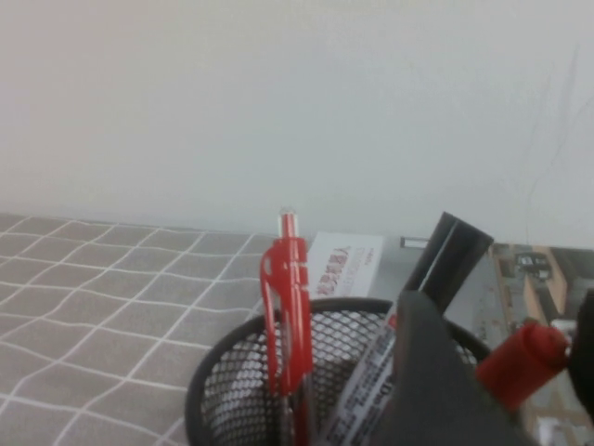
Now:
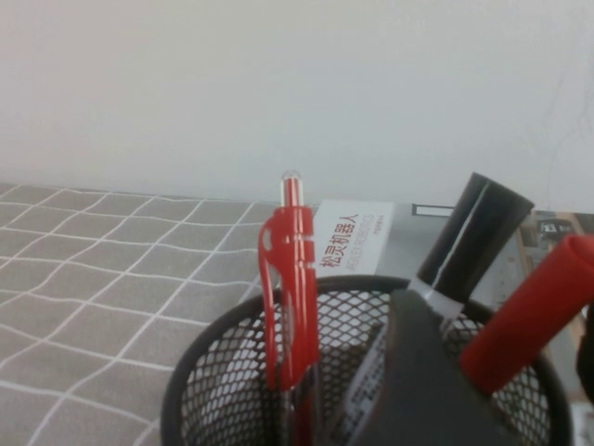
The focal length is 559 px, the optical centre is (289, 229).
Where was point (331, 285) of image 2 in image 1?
[325, 306]
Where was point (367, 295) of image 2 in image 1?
[356, 315]
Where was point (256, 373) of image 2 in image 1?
[261, 382]
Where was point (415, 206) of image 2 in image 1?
[403, 239]
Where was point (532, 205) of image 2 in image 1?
[492, 240]
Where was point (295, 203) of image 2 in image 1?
[291, 235]
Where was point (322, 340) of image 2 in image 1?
[317, 354]
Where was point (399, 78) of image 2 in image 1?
[388, 122]
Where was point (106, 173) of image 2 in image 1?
[113, 206]
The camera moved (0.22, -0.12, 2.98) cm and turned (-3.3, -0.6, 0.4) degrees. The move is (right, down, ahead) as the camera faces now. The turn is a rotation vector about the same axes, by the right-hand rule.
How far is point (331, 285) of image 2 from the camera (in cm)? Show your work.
In image 1: (325, 306)
Lens distortion: small
Without the rotation = (325, 306) rotated by (3.3, 0.6, -0.4) degrees = (331, 273)
Shift in y = 273 - 285 = -12 px
Pixels from centre = 273 - 229 = 44 px
Depth = (focal length * move down - pixels from centre * move ahead) / shift = (559 * (-0.12) - 44 * 2.98) / (-12) = (-67.08 - 131.12) / (-12) = -198.2 / (-12) = 16.5 cm
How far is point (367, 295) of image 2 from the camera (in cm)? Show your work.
In image 1: (356, 315)
Lens distortion: small
Without the rotation = (356, 315) rotated by (3.3, 0.6, -0.4) degrees = (362, 282)
Shift in y = 282 - 295 = -13 px
Pixels from centre = 282 - 229 = 53 px
Depth = (focal length * move down - pixels from centre * move ahead) / shift = (559 * (-0.12) - 53 * 2.98) / (-13) = (-67.08 - 157.94) / (-13) = -225.02 / (-13) = 17.3 cm
